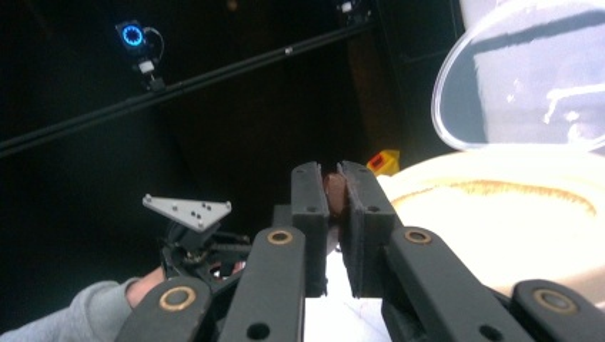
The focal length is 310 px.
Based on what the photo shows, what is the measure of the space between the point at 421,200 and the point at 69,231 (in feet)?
3.97

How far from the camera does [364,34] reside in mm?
1499

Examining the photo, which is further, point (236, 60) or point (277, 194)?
point (277, 194)

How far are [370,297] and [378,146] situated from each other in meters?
1.62

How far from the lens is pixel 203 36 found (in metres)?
1.16

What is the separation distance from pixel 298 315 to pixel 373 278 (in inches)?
1.42

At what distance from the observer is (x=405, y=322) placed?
67mm

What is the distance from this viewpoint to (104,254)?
1.13 meters

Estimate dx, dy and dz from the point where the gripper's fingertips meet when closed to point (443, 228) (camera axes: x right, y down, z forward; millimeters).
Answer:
(103, 40, 134)

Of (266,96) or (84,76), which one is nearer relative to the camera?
(84,76)

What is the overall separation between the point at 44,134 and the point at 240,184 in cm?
68.0

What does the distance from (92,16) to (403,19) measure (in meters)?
1.31

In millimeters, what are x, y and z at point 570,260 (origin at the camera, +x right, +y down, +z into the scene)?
(139, 47, 160)

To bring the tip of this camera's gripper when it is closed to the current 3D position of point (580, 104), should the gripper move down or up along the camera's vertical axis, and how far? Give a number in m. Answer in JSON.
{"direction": "up", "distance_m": 0.055}

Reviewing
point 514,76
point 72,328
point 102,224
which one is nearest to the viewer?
point 514,76

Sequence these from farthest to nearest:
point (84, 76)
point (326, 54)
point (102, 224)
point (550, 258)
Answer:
point (326, 54)
point (102, 224)
point (84, 76)
point (550, 258)

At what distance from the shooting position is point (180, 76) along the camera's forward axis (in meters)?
1.14

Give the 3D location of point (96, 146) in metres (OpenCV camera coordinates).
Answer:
(-0.708, -0.084, 1.062)

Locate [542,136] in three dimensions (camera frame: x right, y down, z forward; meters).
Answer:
(0.197, -0.028, 0.252)

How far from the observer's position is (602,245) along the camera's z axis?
0.16m

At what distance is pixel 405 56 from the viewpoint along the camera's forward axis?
1.55 metres

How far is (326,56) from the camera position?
4.660 ft

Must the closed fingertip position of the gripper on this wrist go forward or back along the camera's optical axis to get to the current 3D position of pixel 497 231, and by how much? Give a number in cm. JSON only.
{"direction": "forward", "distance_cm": 11.7}

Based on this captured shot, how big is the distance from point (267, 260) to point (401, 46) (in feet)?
5.48

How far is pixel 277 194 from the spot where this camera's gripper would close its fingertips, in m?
1.33

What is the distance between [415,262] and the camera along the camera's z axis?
0.06 metres

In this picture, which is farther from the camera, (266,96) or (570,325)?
(266,96)
